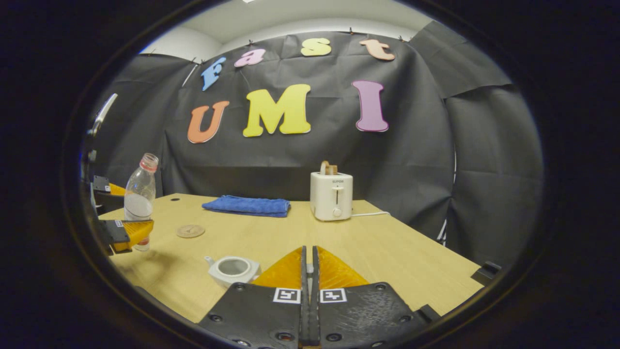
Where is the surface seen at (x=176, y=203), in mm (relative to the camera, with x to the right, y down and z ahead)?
(-669, 84, 605)

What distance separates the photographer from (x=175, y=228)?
0.347m

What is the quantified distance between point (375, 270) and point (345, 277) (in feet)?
0.682

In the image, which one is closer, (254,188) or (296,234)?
(296,234)

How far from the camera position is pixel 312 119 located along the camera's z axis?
700 mm

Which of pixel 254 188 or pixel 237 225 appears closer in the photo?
pixel 237 225

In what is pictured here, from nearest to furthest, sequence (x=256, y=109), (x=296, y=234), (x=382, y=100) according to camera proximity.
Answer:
(x=296, y=234) < (x=382, y=100) < (x=256, y=109)

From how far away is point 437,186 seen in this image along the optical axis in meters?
0.592

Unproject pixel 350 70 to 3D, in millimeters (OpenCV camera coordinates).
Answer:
(231, -728, 611)

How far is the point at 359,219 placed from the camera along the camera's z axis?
540 mm

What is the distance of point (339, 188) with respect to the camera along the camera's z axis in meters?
0.512

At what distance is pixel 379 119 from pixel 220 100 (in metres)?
0.916

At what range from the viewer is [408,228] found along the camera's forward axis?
417 millimetres

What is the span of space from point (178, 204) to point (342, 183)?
76.0 centimetres

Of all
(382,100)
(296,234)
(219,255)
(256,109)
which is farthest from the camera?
(256,109)

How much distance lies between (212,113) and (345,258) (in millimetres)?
1044

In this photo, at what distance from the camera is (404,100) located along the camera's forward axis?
581 mm

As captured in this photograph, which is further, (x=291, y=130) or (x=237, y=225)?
(x=291, y=130)

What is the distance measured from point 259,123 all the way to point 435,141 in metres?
0.891

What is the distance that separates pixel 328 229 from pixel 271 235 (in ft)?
0.563

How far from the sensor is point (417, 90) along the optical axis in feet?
1.738

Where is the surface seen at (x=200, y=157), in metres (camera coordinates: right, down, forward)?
(-0.636, -0.213, 0.775)

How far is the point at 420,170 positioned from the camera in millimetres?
630
